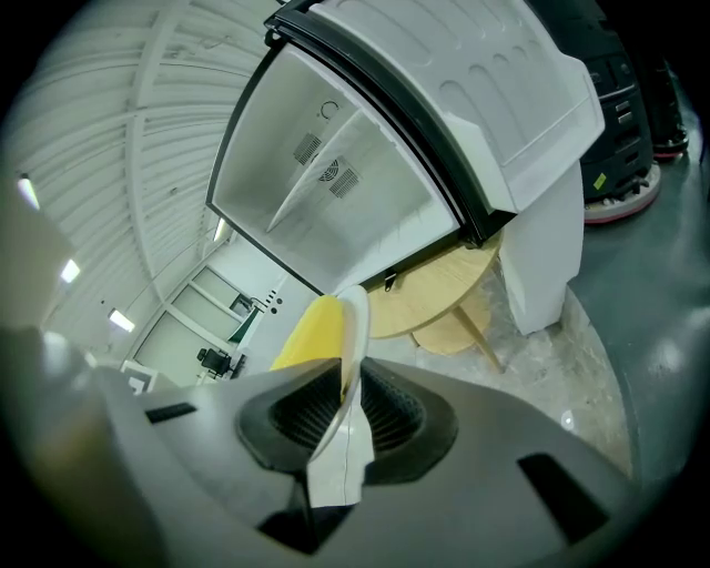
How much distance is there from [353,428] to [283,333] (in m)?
2.008

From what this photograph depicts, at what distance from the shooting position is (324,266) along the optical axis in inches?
20.20

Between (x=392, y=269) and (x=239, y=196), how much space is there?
0.446m

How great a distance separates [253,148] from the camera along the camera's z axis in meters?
0.294

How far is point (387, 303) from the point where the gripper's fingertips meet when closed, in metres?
0.277

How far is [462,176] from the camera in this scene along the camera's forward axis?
0.178m

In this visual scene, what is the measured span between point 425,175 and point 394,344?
1112 millimetres

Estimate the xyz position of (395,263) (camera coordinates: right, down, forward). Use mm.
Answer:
(89, -38, 359)

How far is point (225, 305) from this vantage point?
4349 mm

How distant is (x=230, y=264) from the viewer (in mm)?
4629

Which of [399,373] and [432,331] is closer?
[399,373]

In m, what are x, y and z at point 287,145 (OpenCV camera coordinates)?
(-0.190, -0.385, 0.384)

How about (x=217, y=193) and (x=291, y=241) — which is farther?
(x=291, y=241)

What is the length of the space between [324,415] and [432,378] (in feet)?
0.224

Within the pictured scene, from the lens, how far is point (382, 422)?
0.079 meters

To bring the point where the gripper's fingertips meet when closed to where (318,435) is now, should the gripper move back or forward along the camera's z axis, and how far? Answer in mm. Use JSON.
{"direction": "back", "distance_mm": 27}

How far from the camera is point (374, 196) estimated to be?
0.461 metres

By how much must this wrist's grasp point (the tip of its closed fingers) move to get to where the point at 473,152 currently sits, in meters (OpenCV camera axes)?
(0.147, -0.205, 0.038)

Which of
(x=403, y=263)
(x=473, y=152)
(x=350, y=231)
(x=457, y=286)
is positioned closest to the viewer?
(x=473, y=152)

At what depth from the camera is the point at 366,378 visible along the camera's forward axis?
0.094m

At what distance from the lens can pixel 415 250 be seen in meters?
0.326

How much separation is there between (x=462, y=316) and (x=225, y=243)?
6305 mm

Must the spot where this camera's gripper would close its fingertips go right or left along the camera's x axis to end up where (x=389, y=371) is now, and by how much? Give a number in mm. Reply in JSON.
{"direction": "right", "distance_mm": 27}

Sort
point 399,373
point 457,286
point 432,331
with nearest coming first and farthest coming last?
point 399,373 < point 457,286 < point 432,331

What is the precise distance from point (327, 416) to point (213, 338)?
5.393 metres

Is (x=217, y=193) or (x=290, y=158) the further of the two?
(x=290, y=158)

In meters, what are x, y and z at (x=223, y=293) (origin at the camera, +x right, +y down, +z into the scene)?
(-4.079, 0.400, 4.437)
